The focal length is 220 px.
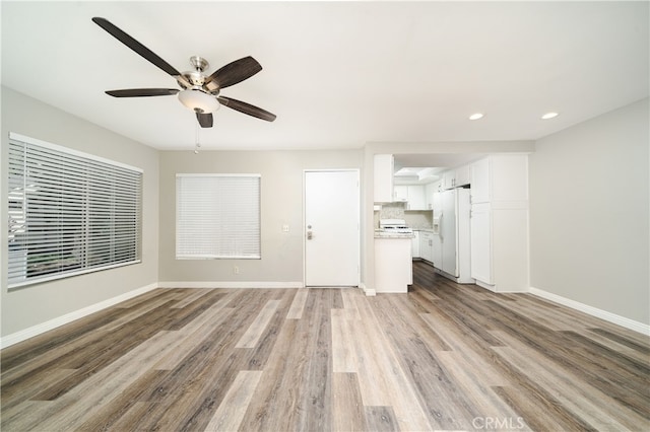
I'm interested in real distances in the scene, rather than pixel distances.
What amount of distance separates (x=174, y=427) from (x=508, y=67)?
338cm

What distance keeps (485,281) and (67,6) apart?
17.7ft

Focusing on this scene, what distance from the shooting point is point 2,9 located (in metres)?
1.33

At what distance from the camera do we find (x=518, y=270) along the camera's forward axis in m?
3.60

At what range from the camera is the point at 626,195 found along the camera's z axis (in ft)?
8.02

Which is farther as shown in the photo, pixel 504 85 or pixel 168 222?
pixel 168 222

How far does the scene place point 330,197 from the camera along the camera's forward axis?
3984mm

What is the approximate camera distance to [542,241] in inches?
133

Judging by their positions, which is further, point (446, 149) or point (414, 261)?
point (414, 261)

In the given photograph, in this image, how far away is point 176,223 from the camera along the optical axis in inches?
157

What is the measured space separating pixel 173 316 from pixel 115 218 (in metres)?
1.79

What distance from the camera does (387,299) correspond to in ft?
11.0

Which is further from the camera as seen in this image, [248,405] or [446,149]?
[446,149]

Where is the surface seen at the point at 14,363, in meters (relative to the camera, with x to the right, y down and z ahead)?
(-2.54, 1.21, 1.83)

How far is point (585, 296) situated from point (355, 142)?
3626mm

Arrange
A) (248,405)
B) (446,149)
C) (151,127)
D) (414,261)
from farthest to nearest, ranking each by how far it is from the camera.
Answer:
(414,261) → (446,149) → (151,127) → (248,405)

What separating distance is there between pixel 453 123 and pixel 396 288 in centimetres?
256

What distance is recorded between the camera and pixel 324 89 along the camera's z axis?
2.11 meters

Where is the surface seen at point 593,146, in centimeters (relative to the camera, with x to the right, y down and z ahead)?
(328, -85, 273)

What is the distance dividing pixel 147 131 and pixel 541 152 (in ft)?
19.1

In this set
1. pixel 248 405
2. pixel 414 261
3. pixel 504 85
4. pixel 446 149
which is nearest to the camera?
pixel 248 405

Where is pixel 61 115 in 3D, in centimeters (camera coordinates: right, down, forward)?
(-300, -115, 255)

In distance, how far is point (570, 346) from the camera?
205cm
